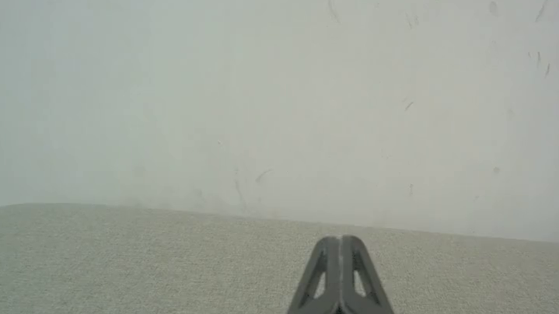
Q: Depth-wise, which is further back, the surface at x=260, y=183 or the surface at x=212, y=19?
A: surface at x=260, y=183
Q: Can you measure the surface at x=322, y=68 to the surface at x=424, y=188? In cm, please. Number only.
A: 24.1
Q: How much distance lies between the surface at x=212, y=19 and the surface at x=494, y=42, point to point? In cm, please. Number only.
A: 36.6
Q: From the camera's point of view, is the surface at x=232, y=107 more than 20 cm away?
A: Yes
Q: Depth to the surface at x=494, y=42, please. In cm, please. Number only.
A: 47.8
